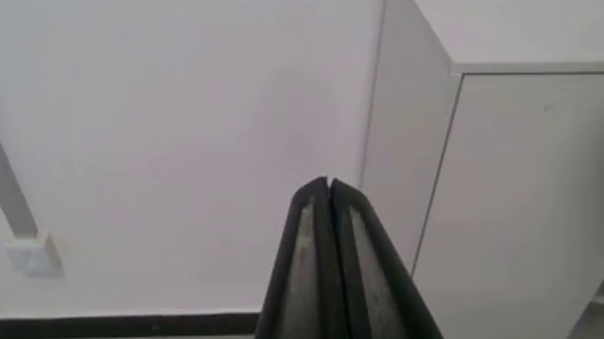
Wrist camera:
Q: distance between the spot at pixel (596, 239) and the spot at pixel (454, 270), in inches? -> That's roughly 6.6in.
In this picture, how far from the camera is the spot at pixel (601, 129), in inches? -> 19.6in, roughly.
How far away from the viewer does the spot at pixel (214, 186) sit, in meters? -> Approximately 0.901m.
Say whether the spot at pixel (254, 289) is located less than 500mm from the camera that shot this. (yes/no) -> no
